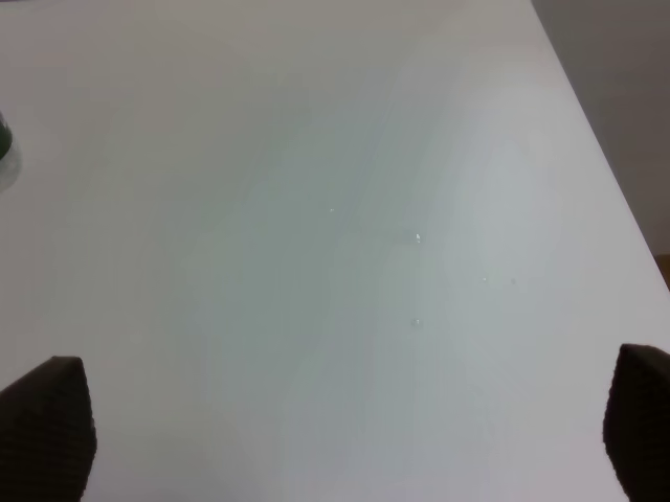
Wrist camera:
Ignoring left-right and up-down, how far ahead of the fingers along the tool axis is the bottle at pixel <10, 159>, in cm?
approx. 34.4 cm

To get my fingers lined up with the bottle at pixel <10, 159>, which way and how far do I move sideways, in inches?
8.6 in left

